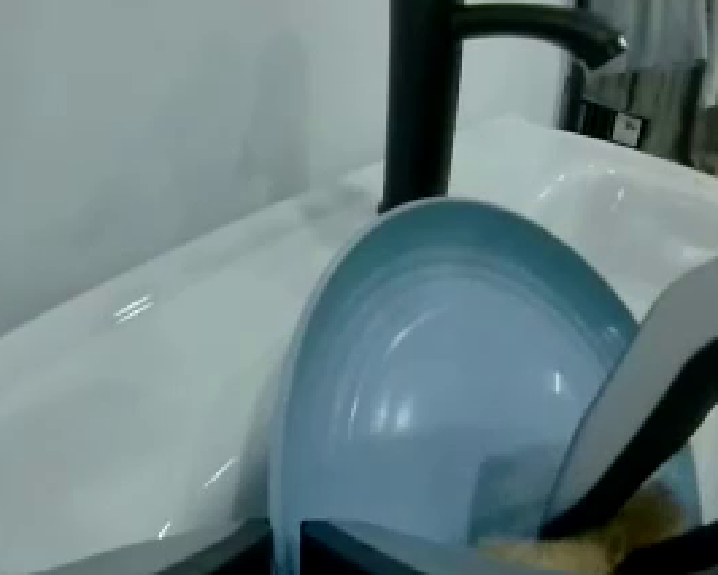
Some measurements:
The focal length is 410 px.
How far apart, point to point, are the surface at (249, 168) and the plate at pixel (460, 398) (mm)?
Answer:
The direct distance between the surface at (249, 168) and the plate at pixel (460, 398) works out to 198 millimetres.
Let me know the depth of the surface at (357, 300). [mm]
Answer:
From where the picture was taken, the surface at (357, 300) is about 156 millimetres away.
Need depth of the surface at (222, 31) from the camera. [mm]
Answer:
The surface at (222, 31) lies at roughly 215 millimetres from the camera.
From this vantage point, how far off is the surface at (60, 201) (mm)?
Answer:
Seen from the camera, the surface at (60, 201) lies at a depth of 173 millimetres.
